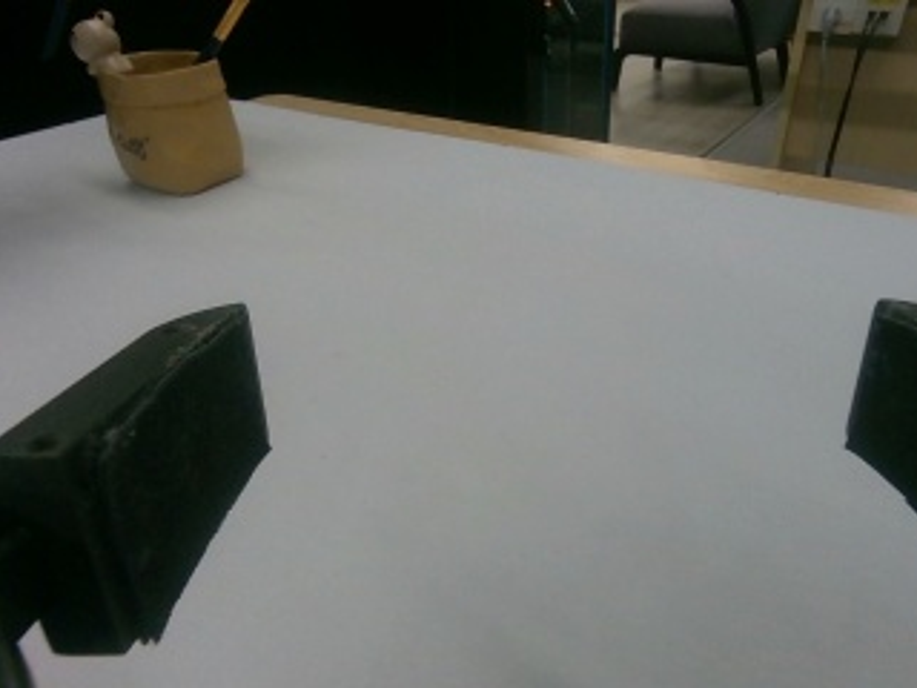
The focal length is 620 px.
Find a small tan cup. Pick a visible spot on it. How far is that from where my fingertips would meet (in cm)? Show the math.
Where the fingertips would meet: pixel (560, 392), depth ≈ 11.2 cm
Small tan cup: pixel (173, 127), depth ≈ 39.0 cm
Forward = object depth - fingertip depth = 39.0 - 11.2 = 27.8 cm
Right of the fingertips ≈ -22.2 cm
Down from the fingertips ≈ -14.6 cm
Distance = √(forward² + right² + down²) = √(27.8² + (-22.2)² + (-14.6)²) = 38.5 cm
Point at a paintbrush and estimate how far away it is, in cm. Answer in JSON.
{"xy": [216, 44], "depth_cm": 40.0}
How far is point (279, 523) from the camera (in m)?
0.188
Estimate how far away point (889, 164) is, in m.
1.373
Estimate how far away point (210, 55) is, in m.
0.400
